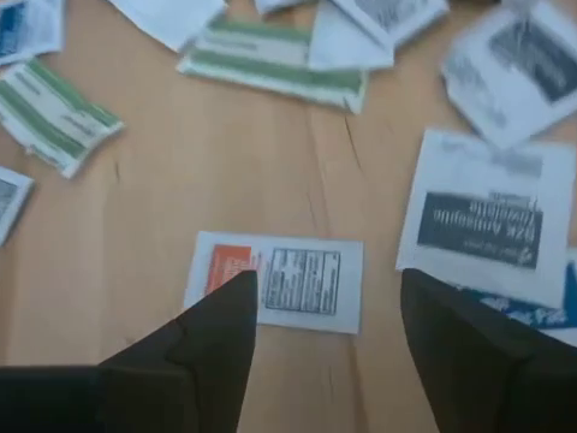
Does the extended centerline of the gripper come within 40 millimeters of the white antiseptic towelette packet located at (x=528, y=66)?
No

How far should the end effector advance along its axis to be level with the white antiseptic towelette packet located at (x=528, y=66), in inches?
2.3

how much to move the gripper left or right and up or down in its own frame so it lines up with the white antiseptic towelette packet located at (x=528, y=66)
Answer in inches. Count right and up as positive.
3.0, 2.3

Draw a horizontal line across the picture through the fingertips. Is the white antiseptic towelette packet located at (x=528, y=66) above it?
Yes

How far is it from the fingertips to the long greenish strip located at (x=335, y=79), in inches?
3.5

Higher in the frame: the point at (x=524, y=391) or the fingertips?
The fingertips

